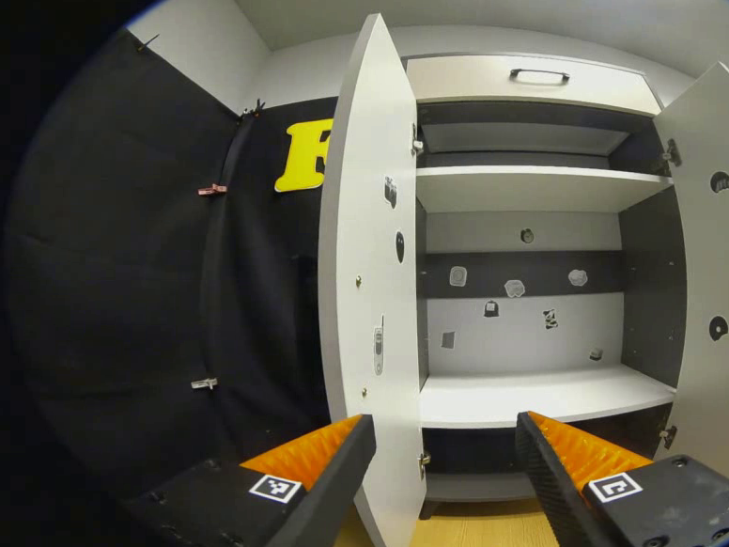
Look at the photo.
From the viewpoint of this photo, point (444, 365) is 0.676 metres away.
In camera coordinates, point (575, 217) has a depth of 0.589 metres.
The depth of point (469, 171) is 0.455 metres.
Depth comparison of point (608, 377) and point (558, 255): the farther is point (558, 255).
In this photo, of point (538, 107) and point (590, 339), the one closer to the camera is point (538, 107).
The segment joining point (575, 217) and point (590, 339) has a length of 0.348 metres.
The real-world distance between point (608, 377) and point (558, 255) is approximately 0.348 metres.
